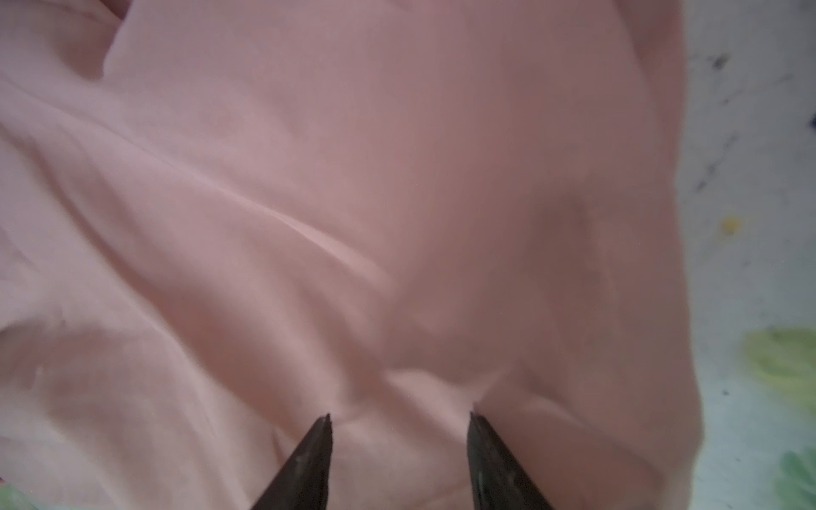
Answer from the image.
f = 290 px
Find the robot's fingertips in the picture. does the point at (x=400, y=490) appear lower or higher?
Lower
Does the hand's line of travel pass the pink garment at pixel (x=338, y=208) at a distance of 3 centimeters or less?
No
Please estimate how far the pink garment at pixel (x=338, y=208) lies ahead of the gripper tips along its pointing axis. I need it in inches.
About 1.3 inches
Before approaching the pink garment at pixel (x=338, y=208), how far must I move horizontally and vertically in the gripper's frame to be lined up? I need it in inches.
Left: 0.8 inches, up: 2.4 inches
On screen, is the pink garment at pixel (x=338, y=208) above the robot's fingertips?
Yes
